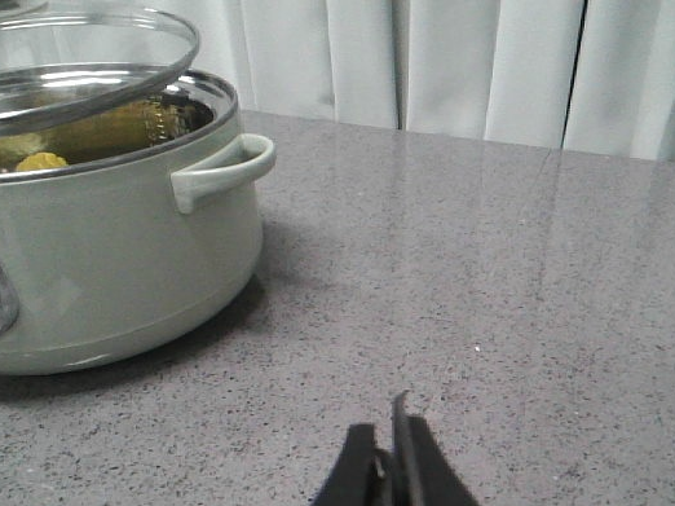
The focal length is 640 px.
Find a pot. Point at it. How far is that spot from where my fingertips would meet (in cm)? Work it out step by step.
Where the fingertips would meet: at (394, 470), depth ≈ 11.7 cm
Pot: at (101, 258), depth ≈ 34.4 cm
Ahead = object depth - fingertip depth = 34.4 - 11.7 = 22.7 cm
Right of the fingertips ≈ -15.1 cm
Down from the fingertips ≈ -5.2 cm
Distance = √(ahead² + right² + down²) = √(22.7² + (-15.1)² + (-5.2)²) = 27.8 cm
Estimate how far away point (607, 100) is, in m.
0.704
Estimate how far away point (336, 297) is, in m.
0.475
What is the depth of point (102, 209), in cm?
33.3
